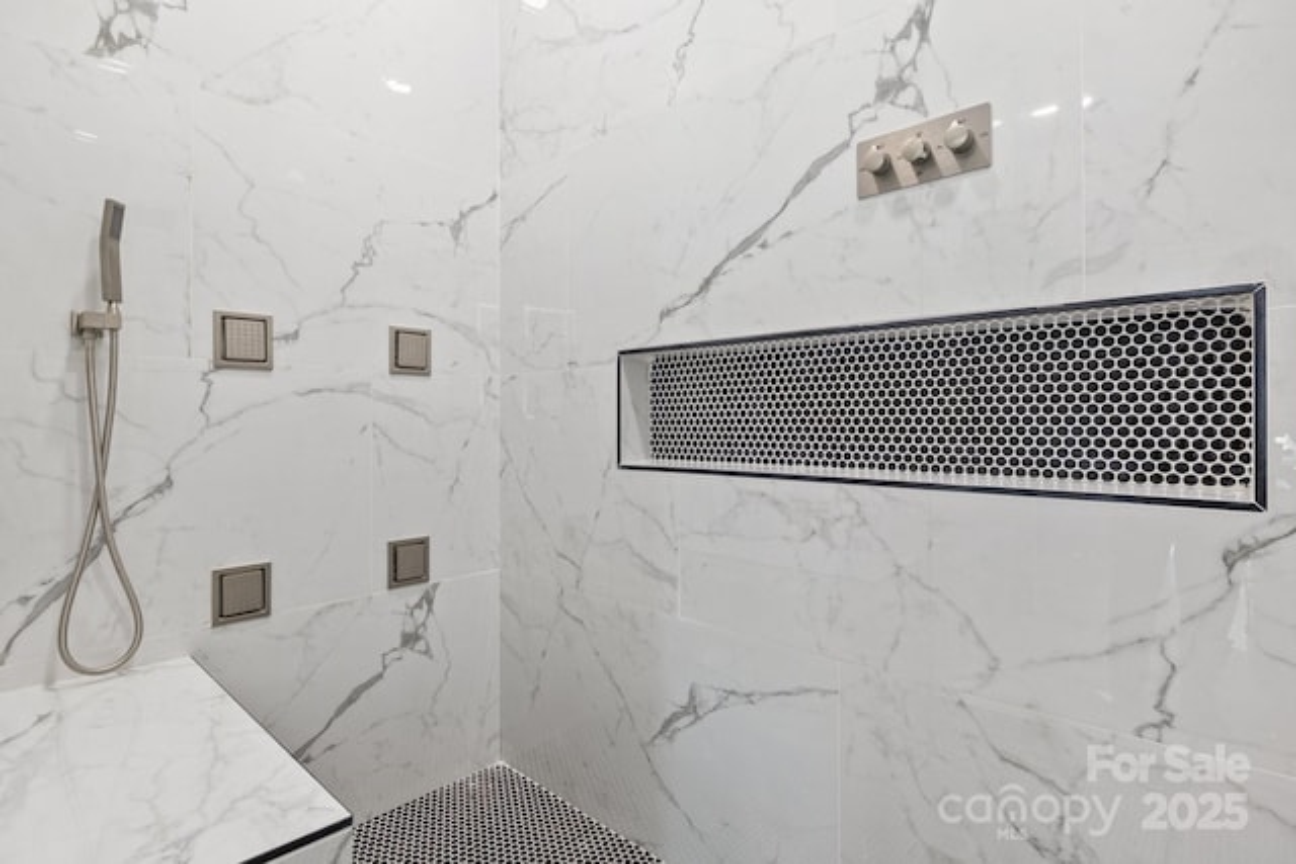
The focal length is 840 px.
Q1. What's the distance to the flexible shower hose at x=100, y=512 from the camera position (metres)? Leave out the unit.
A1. 1.71

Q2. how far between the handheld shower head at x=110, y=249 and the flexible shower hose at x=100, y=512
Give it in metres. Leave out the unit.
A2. 0.53

